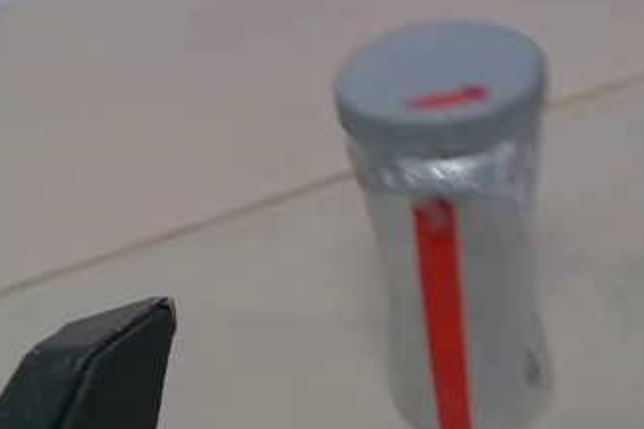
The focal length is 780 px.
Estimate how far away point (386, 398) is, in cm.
23.4
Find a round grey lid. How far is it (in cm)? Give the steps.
Location: (439, 85)
Edges: (334, 95), (543, 80)
Size in pixels = sqrt((543 - 334)^2 + (95 - 80)^2) = 210 px
Real size ≈ 4.4 cm
Distance = focal length * real size / size in pixels = 780 * 4.4 / 210 = 16.3 cm
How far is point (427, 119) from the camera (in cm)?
15.5
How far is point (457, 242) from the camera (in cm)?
17.3
